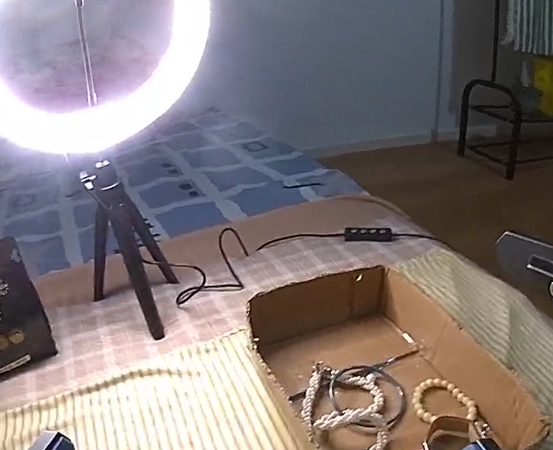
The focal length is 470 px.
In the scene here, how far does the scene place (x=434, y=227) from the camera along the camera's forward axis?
1.489m

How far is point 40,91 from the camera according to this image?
417 millimetres

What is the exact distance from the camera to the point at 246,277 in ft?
2.021

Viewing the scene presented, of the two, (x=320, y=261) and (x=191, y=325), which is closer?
(x=191, y=325)

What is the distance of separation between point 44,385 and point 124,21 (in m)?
0.387

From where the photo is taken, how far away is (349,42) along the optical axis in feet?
6.412

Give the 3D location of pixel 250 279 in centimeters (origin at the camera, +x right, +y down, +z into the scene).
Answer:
(-3.4, 7.0, 61.1)

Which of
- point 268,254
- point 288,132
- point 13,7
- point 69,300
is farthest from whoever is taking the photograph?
point 288,132

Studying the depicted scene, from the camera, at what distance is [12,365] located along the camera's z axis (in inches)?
17.81

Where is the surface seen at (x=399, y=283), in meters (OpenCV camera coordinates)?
(0.129, 0.059, 0.483)

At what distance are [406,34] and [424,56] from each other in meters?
0.159

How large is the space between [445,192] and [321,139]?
0.619 metres

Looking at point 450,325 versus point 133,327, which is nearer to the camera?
point 450,325

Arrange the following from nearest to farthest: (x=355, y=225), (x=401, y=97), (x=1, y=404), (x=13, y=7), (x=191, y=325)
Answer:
(x=13, y=7) < (x=1, y=404) < (x=191, y=325) < (x=355, y=225) < (x=401, y=97)

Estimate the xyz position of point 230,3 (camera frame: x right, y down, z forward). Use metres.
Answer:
(-0.166, -0.867, 1.689)

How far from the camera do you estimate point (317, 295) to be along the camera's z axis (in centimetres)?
48.6

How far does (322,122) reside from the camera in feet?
6.794

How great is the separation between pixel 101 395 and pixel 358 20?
1923 millimetres

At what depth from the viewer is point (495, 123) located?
2.447m

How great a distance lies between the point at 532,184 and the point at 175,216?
162.8 cm

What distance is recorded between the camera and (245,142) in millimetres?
1270

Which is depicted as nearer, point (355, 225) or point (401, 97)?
point (355, 225)

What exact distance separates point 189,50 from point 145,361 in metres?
0.327
